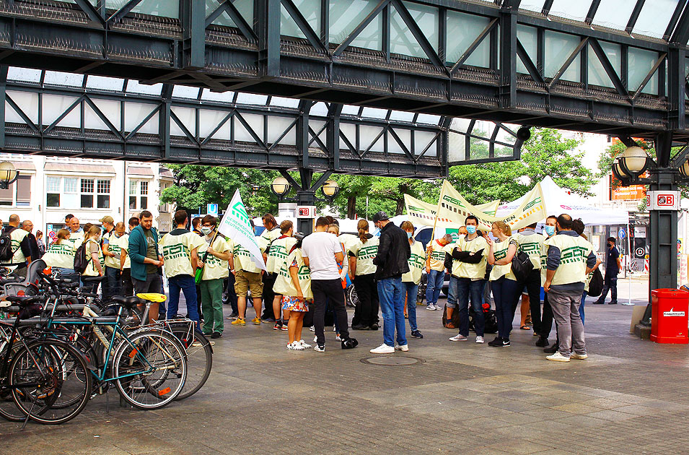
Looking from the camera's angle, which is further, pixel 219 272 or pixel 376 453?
pixel 219 272

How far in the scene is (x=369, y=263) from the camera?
1359cm

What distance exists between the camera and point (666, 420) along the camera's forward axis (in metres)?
7.03

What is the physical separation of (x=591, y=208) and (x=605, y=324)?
877cm

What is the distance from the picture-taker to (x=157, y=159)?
1950 centimetres

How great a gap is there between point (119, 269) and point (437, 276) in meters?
8.82

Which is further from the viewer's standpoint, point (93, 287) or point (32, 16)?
point (93, 287)

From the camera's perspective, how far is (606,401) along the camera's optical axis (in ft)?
25.8

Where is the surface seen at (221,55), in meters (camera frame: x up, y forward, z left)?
(2.30, 10.20, 1.65)

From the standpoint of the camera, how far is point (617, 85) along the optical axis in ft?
45.2

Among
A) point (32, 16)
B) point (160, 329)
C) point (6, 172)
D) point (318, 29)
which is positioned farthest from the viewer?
point (6, 172)

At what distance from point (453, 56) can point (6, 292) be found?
7575mm

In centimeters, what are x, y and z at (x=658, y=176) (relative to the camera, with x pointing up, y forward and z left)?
(94, 1403, -577)

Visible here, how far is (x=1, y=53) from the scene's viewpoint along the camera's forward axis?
888cm

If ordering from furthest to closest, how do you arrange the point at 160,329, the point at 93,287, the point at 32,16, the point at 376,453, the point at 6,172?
1. the point at 6,172
2. the point at 93,287
3. the point at 32,16
4. the point at 160,329
5. the point at 376,453

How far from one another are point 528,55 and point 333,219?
175 inches

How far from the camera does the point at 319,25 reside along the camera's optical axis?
1109 cm

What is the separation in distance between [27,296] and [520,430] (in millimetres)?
4701

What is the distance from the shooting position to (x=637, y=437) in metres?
6.42

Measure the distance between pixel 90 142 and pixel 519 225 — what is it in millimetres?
10453

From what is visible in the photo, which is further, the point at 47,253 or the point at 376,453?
the point at 47,253

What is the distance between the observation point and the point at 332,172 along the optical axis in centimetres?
2225

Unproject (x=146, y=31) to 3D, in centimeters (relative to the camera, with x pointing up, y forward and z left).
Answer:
(249, 969, 251)
